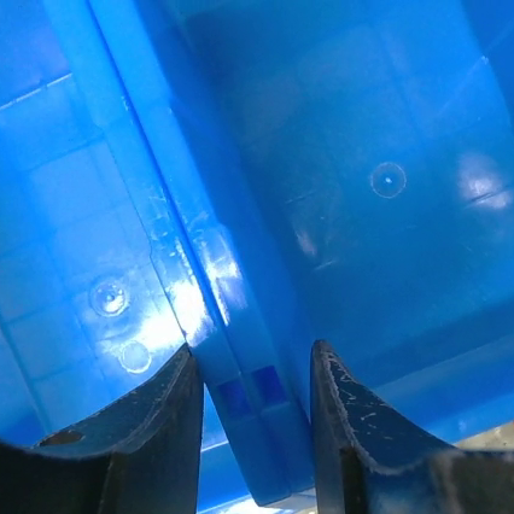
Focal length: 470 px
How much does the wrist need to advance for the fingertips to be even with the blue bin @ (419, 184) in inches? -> 4.3 inches
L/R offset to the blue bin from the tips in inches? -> right 2.9 inches
